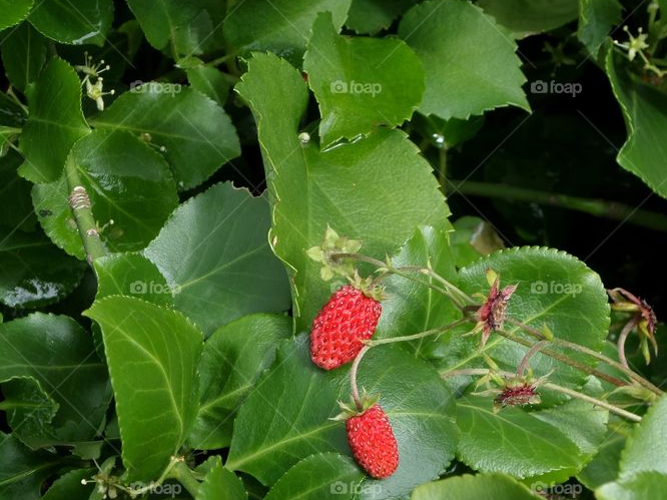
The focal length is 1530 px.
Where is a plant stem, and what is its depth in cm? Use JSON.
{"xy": [83, 213], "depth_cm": 30.0}
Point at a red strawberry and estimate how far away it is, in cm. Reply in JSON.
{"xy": [343, 327], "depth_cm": 27.3}
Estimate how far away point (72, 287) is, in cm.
31.3
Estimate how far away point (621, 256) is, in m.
0.389
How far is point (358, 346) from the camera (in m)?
0.275
